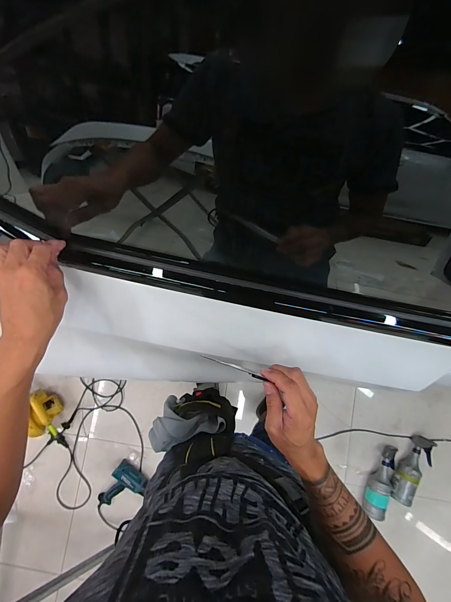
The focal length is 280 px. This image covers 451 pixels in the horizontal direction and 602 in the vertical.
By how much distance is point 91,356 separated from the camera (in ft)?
1.714

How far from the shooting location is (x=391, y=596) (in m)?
0.323

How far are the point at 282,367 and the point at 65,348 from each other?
0.377 metres

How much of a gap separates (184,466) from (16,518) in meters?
1.413

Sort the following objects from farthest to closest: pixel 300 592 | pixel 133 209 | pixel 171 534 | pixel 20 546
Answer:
pixel 133 209, pixel 20 546, pixel 171 534, pixel 300 592

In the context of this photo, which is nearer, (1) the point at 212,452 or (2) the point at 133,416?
(1) the point at 212,452

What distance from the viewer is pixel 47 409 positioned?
129.1cm

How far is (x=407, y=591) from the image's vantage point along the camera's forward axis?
32.6 cm

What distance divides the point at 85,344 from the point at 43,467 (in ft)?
4.143

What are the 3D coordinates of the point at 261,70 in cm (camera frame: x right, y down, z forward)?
(5.5, -35.4, 43.6)

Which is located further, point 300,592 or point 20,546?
point 20,546

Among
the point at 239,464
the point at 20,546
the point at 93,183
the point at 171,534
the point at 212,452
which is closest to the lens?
the point at 171,534

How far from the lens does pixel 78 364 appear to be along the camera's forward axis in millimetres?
529

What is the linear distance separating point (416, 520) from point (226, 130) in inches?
77.47

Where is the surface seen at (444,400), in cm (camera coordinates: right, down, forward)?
(117.1, 53.3, 151.7)

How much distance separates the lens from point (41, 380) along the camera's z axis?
53.30 inches

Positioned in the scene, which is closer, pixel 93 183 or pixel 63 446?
pixel 93 183

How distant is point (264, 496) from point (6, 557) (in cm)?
164.5

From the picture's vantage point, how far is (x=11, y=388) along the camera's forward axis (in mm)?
308

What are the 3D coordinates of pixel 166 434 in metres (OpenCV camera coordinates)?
(-0.120, 0.271, 0.576)

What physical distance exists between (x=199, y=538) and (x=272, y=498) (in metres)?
0.142

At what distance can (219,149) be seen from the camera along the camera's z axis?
20.95 inches

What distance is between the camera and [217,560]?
0.837 ft
